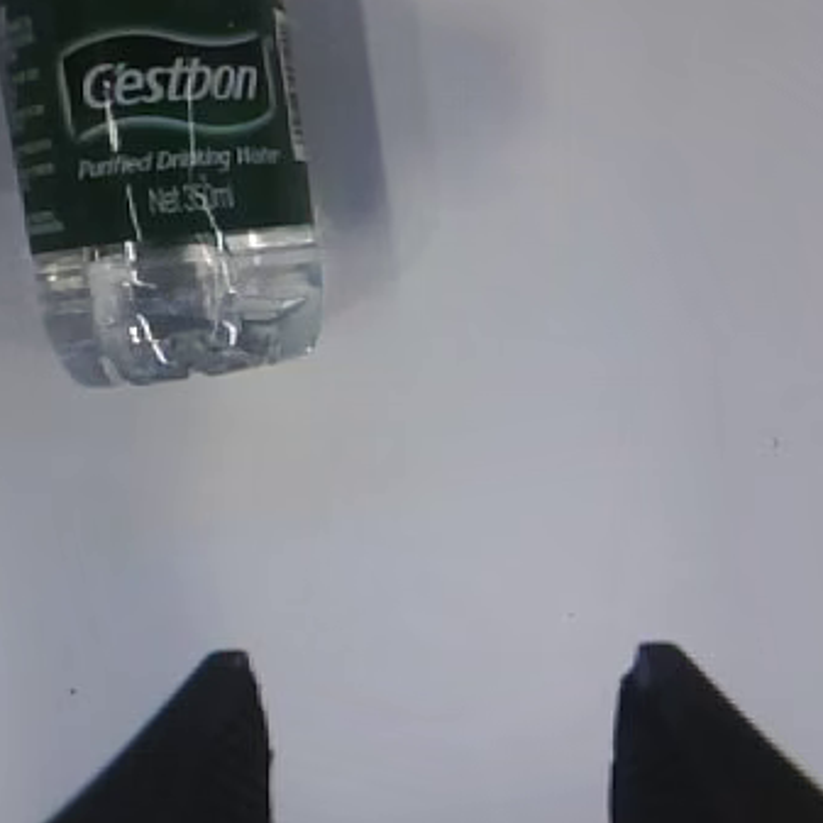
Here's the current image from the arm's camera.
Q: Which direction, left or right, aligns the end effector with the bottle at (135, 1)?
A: left
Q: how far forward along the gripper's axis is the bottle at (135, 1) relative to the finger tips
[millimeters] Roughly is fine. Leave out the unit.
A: 147
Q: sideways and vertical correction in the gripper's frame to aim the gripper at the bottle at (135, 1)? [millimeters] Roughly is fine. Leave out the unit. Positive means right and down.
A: [-55, -52]
